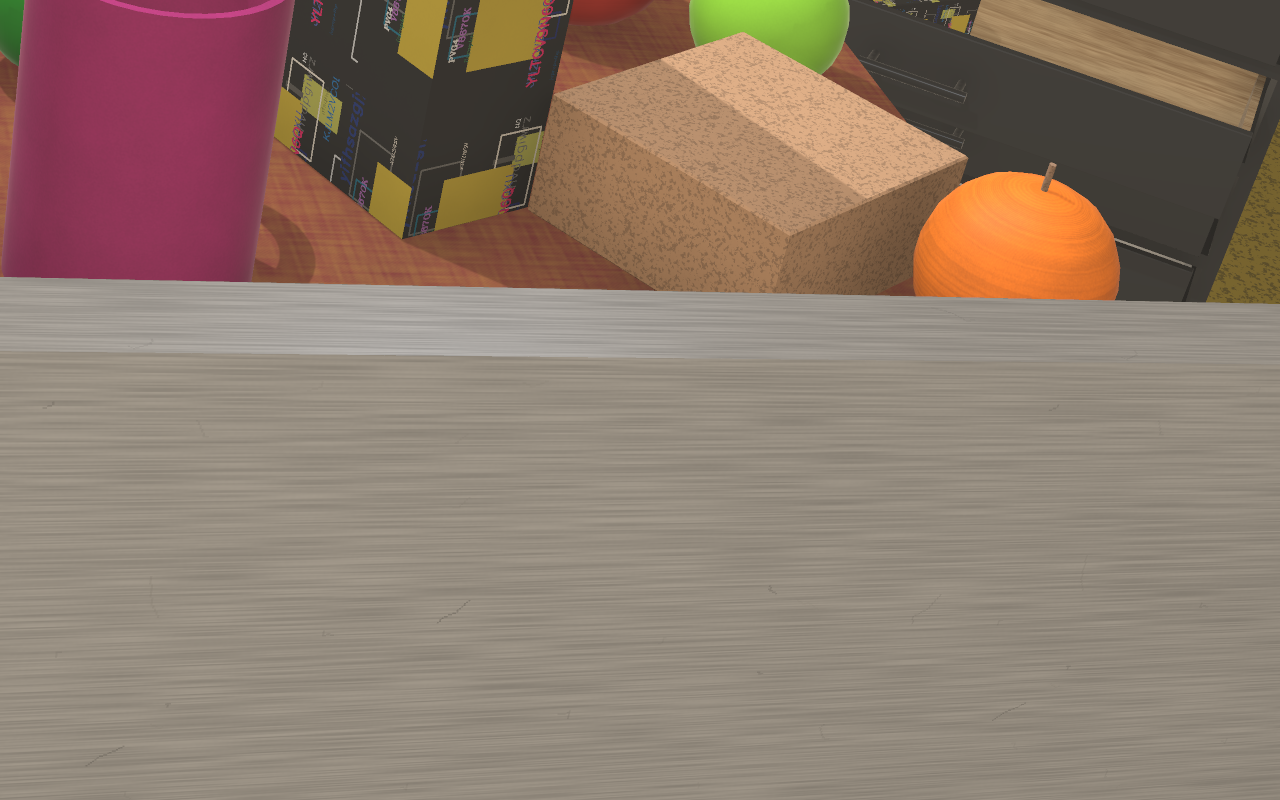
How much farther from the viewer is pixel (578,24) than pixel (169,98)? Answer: 0.293 m.
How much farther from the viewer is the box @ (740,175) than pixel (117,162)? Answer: 0.112 m.
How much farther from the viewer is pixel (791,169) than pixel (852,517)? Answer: 0.430 m.
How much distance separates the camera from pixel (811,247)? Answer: 0.837 m.
